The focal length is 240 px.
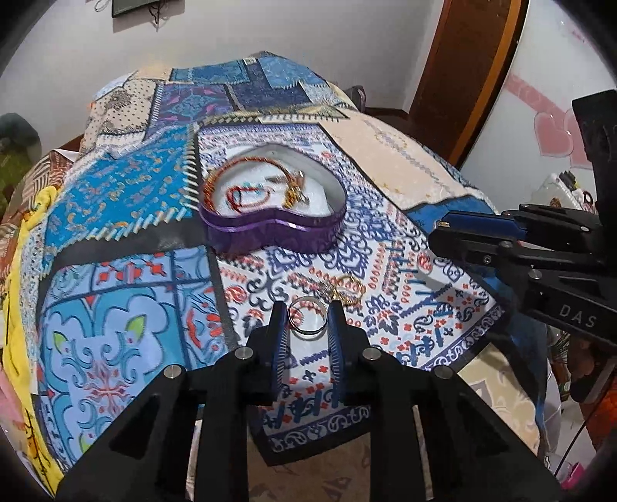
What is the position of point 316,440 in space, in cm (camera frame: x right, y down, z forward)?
(0.3, 8.9, 8.4)

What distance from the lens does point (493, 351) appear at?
0.337 ft

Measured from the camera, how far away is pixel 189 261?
0.154 m

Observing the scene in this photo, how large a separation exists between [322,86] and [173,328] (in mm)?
741

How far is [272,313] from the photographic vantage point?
0.353 feet

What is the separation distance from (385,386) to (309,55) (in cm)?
175.5

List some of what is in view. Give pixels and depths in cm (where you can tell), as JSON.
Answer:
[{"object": "purple heart-shaped tin", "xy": [272, 203]}, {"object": "silver ring", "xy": [307, 322]}, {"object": "patchwork bedspread", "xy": [127, 216], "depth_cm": 16.6}]

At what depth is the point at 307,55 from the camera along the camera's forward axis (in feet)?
3.907

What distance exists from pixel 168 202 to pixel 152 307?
99 mm

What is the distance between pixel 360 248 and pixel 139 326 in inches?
6.30

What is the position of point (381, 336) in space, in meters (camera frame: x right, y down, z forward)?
(0.043, 0.053, 0.131)

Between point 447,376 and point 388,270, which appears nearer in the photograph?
point 447,376

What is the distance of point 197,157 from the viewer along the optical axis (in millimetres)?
218

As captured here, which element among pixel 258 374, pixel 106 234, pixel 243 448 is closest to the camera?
pixel 243 448

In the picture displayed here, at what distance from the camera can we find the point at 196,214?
18.0 centimetres

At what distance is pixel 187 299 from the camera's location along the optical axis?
0.450ft

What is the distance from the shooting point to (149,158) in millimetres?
236

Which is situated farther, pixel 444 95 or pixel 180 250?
pixel 444 95
